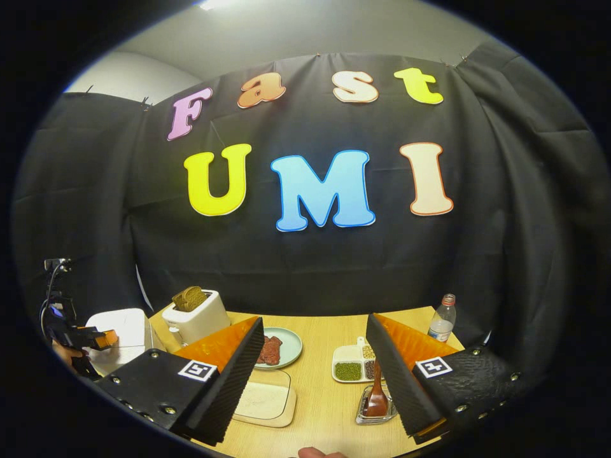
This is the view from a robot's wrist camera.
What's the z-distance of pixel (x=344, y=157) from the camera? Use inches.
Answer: 26.2 in
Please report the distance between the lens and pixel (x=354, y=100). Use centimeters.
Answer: 64.1 cm
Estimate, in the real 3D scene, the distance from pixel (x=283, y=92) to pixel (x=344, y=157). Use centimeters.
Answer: 42.2 cm
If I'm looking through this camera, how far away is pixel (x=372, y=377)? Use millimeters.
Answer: 330 mm
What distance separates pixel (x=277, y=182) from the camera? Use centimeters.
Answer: 70.1 cm
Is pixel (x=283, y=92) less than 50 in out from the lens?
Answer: yes
